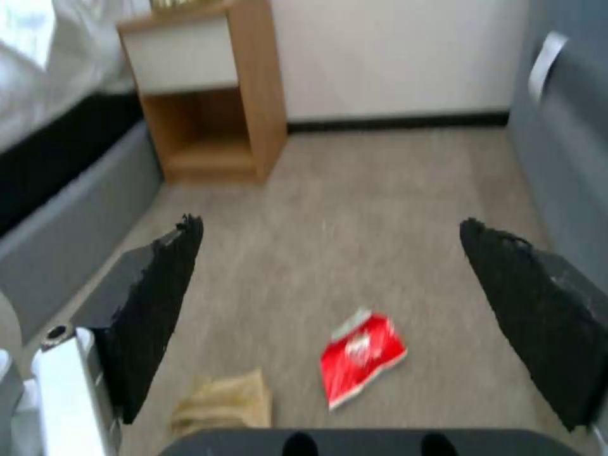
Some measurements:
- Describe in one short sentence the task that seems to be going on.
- A gripper seems to be picking up litter from the floor of a room.
- is the point at (229, 396) nearer to camera compared to the point at (481, 168)
Yes or no?
- yes
- please estimate depth for the red packet at (360, 358)
[millimeters]
- 560 mm
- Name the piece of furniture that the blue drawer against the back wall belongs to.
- The drawer is white, not blue; it's in a wooden nightstand.
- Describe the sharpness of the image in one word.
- Blurry
